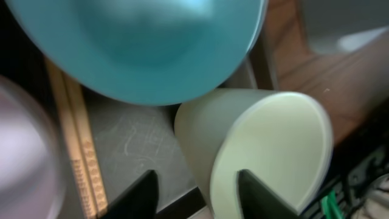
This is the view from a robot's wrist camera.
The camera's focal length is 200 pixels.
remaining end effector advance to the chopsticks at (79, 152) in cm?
4.1

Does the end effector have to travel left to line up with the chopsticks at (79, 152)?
Yes

